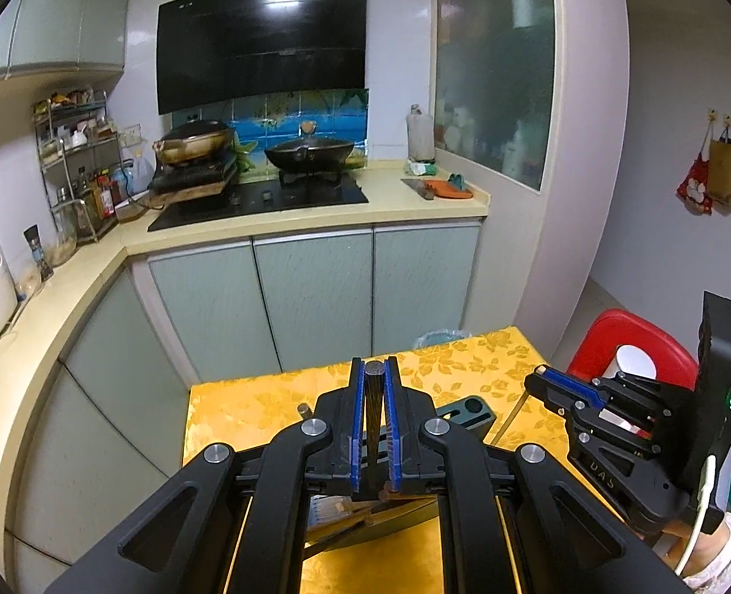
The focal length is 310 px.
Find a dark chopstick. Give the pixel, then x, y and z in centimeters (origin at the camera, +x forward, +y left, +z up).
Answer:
(373, 411), at (11.7, -0.3, -4.6)

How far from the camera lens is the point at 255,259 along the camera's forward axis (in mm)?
886

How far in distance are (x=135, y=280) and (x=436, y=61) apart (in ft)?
4.893

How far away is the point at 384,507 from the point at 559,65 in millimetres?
873

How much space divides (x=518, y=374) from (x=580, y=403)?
1.287 feet

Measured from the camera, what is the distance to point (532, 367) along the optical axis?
0.517m

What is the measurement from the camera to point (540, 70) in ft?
1.772

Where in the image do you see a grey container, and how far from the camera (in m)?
(401,514), 0.162 m

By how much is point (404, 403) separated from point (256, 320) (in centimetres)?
99.7

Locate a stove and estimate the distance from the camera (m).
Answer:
(270,201), 0.937 m

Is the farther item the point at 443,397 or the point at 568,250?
the point at 568,250

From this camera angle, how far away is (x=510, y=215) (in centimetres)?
83.1

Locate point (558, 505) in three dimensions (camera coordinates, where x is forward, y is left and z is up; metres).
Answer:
(0.048, -0.044, -0.048)

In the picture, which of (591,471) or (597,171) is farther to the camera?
(597,171)

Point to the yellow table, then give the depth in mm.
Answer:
(250, 406), 457 mm

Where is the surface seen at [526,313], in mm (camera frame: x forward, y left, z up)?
(881, -506, -53)

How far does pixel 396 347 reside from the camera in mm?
1231

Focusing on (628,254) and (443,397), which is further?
(628,254)

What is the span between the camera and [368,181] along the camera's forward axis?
114.8cm

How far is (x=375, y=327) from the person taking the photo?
1.142 meters

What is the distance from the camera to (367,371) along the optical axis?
111 mm
